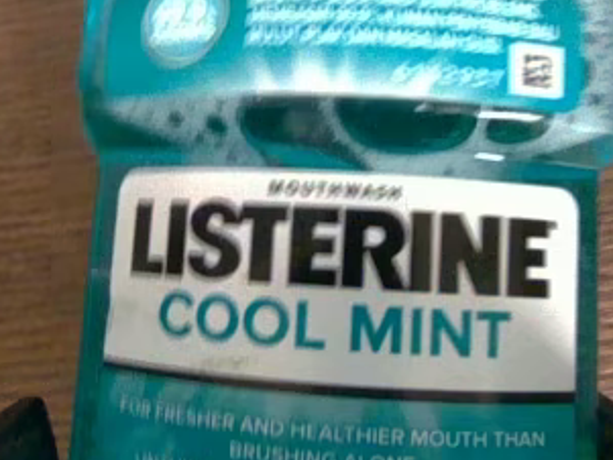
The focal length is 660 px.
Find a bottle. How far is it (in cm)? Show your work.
Position in the image: (359, 53)
Opposite edges: (99, 188), (596, 209)
Apparent span = sqrt((596 - 99)^2 + (209 - 188)^2) = 497 px
True span ≈ 6.0 cm
Depth = focal length * true span / apparent span = 660 * 6.0 / 497 = 8.0 cm
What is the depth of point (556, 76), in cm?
7.5
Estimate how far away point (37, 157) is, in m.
0.12
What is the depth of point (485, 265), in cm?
7.2
